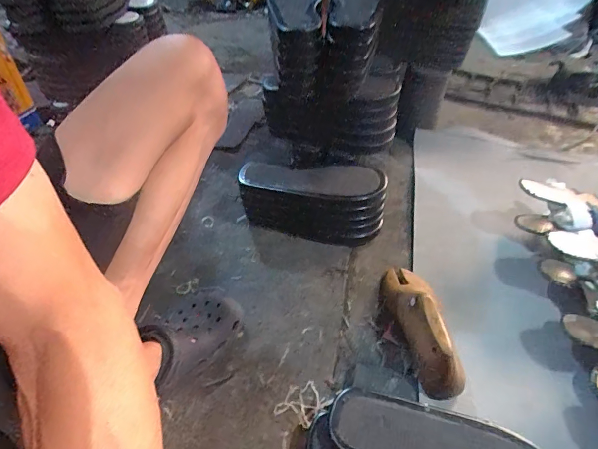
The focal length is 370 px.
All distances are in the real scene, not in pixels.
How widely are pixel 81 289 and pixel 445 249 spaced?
59.8cm

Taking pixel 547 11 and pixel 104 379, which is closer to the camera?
pixel 104 379

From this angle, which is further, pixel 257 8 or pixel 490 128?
pixel 257 8

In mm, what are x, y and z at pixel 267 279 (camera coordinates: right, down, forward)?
(-53, 93, 636)

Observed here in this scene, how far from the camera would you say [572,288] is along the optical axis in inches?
22.88

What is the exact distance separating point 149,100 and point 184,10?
7.020ft

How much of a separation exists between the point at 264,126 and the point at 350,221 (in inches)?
16.32

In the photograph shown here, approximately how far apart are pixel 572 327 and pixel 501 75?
940 mm

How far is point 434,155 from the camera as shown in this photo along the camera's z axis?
0.89 meters

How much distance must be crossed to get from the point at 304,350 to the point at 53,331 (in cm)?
36.1

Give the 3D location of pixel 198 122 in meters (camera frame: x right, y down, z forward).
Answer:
(-0.126, -0.128, 0.468)

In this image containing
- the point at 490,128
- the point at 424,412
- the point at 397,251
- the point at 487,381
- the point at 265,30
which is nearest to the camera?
the point at 424,412

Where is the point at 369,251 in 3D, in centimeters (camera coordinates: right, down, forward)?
(12.7, 4.8, 67.8)

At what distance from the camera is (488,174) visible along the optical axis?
810 mm

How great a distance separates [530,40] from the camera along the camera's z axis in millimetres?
1374

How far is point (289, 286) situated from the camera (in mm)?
619

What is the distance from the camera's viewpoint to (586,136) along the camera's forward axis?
907mm

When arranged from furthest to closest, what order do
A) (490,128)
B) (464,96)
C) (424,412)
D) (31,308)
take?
(464,96)
(490,128)
(424,412)
(31,308)

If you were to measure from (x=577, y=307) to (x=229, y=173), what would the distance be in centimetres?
66.3

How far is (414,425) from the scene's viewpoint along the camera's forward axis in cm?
40.7

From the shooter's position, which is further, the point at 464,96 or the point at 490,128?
the point at 464,96

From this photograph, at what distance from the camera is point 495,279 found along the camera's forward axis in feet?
2.07

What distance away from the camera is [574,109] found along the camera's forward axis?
1.00 metres
